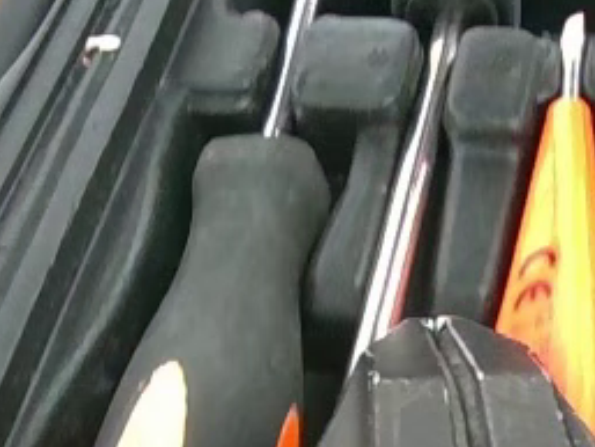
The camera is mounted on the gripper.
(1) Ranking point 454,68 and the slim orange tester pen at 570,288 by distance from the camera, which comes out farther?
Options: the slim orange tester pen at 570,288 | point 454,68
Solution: point 454,68
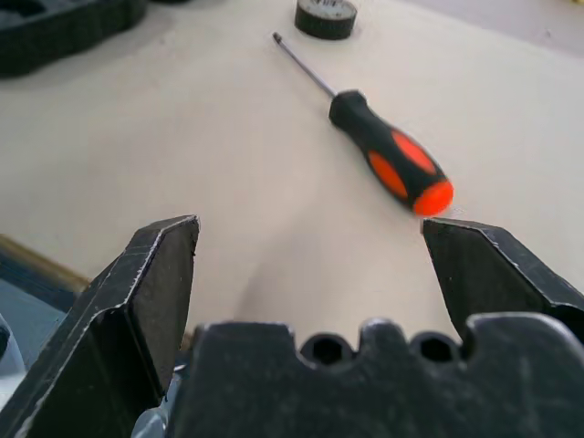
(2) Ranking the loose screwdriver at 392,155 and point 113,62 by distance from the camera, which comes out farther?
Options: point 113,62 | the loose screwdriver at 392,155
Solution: point 113,62
